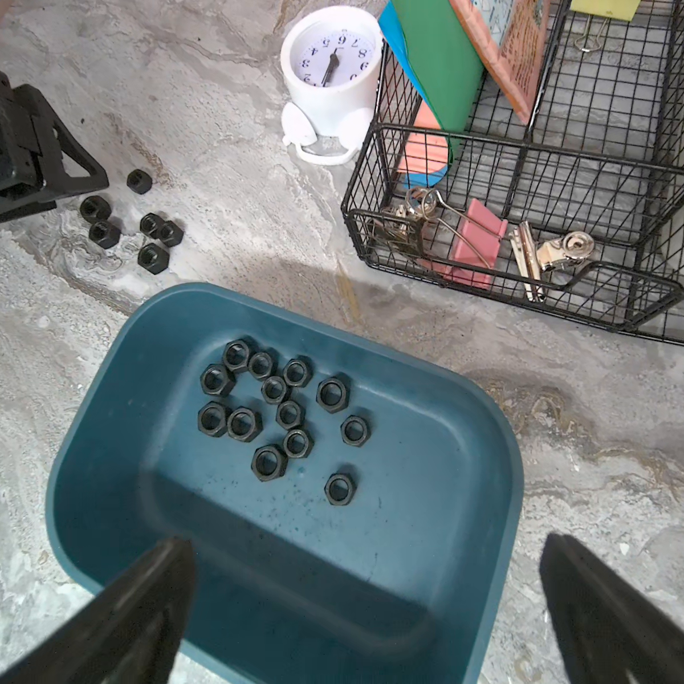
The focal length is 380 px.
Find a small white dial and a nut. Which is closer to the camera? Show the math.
Small white dial: pixel (333, 58), depth: about 31.8 cm
Nut: pixel (269, 459), depth: about 26.2 cm
Compare the depths: 26.2 < 31.8
Closer to the camera: nut
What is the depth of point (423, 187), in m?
0.280
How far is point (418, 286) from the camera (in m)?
0.290
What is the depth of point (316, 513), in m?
0.252
